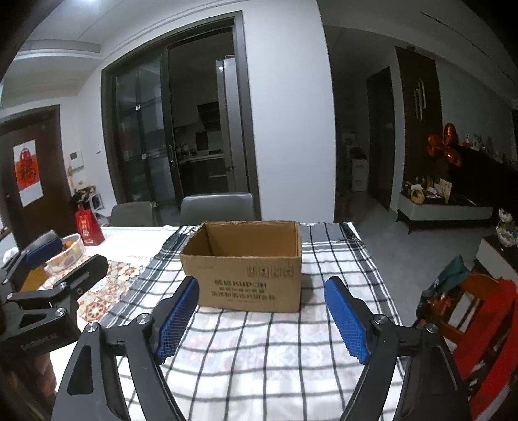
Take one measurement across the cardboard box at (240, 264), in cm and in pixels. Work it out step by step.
Physical span ≈ 20.5 cm
Opposite edges: (240, 221), (240, 310)
Span in the image = 310 - 221 = 89 px
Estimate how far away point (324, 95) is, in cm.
116.0
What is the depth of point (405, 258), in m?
1.52
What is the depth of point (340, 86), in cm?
280.8
